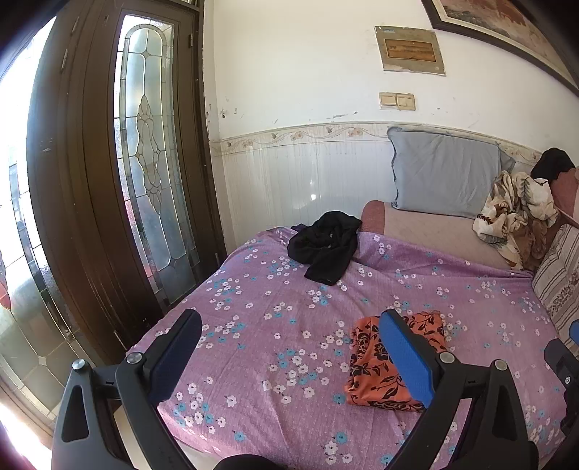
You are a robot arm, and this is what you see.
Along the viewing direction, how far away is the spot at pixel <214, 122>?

About 113.3 cm

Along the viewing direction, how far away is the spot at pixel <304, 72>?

About 88.2 cm

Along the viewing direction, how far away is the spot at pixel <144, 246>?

About 87.0 cm

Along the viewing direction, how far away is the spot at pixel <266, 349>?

About 51.1 cm

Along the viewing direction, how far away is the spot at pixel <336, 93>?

About 88.3 cm

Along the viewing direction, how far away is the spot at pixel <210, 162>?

About 117.9 cm

